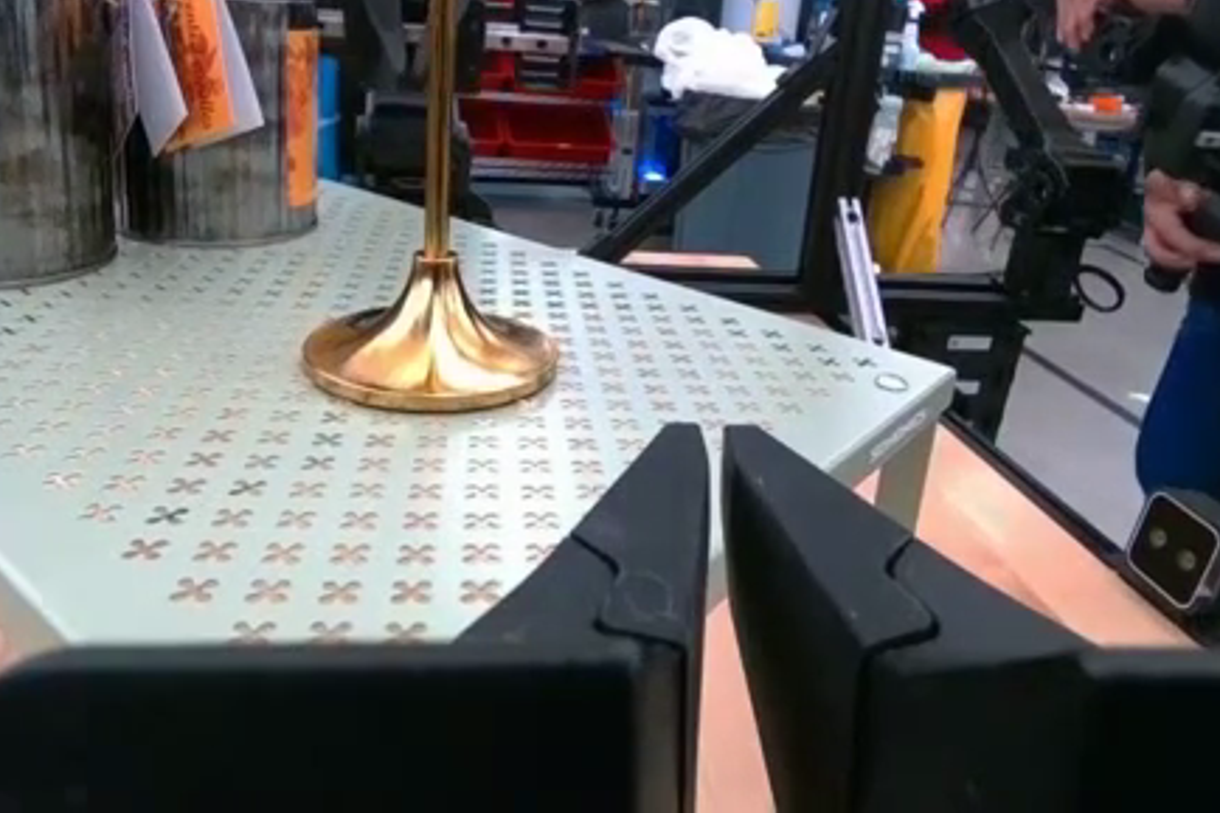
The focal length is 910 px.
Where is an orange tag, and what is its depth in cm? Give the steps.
Location: (305, 40)
Opposite edges: (302, 29), (302, 206)
Size in pixels = 206 - 29 = 177 px
Physical size: about 6.7 cm
Distance = focal length * physical size / size in pixels = 910 * 6.7 / 177 = 34.4 cm
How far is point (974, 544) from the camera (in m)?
0.48
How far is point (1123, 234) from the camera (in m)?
0.88
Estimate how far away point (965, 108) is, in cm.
330.6
